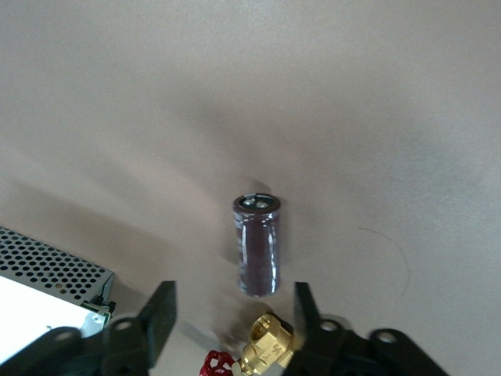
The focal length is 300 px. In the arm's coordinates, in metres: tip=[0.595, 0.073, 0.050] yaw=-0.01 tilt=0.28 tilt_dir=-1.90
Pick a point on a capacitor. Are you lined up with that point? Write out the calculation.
Capacitor: at (257, 245)
Spot straight below the gripper: (240, 273)
Gap right in the image ≈ 0.011 m
Gap up in the image ≈ 0.021 m
Image right, in the arm's axes = (cos(yaw), sin(yaw)) = (cos(-0.01), sin(-0.01)) = (1.000, -0.010)
Image up, in the arm's axes = (-sin(yaw), cos(yaw)) = (0.010, 1.000)
Move = gap right × image right + gap up × image up = 0.011 × (1.000, -0.010) + 0.021 × (0.010, 1.000) = (0.011, 0.021) m
New position = tip + move = (0.595, 0.073) + (0.011, 0.021) = (0.606, 0.094) m
Distance to move = √(0.011² + 0.021²) = 0.024 m
Lined up (within 0.02 m)? 0.024 ≥ 0.02, so no
